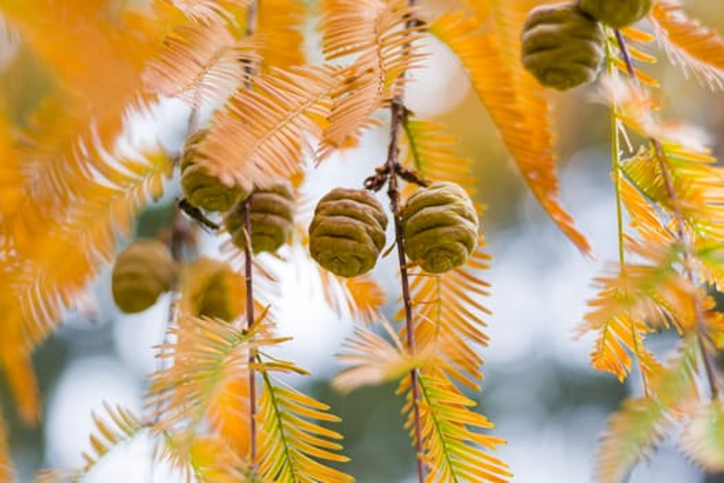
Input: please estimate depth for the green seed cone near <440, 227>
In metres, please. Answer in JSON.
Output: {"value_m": 0.276}
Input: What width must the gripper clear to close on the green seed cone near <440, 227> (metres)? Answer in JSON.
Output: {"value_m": 0.016}
